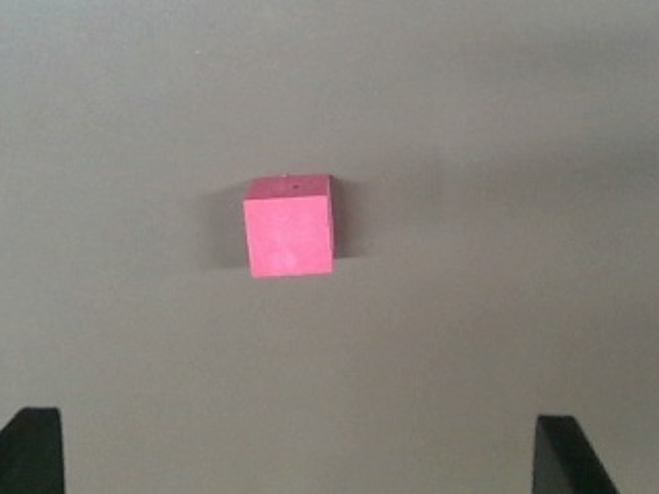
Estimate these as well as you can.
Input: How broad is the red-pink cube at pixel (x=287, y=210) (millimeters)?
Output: Around 61 mm.
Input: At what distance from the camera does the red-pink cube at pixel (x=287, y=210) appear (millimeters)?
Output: Around 571 mm.
